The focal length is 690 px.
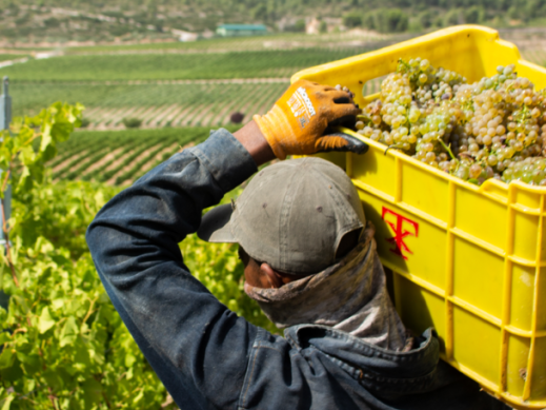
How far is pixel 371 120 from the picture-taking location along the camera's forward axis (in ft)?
5.43

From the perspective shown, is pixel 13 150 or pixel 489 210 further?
pixel 13 150

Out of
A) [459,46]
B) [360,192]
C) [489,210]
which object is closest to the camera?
[489,210]

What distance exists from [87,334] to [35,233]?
1.36 feet

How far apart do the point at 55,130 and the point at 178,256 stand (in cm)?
115

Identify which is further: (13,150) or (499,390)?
(13,150)

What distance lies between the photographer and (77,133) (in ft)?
159

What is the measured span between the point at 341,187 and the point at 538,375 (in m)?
0.50

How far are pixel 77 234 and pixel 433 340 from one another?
15.1 feet

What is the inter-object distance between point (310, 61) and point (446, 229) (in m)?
79.1

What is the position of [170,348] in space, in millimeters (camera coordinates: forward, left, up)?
(1322, 197, -276)

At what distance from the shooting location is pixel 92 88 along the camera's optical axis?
237 feet

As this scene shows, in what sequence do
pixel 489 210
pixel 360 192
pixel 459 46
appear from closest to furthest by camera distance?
pixel 489 210, pixel 360 192, pixel 459 46

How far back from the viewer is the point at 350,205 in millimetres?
1356

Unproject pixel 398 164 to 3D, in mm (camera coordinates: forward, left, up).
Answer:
(1476, -255, 82)

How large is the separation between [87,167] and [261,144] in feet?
115

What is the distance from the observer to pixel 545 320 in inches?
51.5

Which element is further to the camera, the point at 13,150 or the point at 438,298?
the point at 13,150

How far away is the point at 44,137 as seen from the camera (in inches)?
91.4

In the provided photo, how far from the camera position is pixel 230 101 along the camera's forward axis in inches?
2462

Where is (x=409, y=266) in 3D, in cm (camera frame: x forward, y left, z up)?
(154, -29, -13)

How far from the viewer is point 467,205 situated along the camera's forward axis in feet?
4.45

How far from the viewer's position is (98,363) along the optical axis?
2263 millimetres
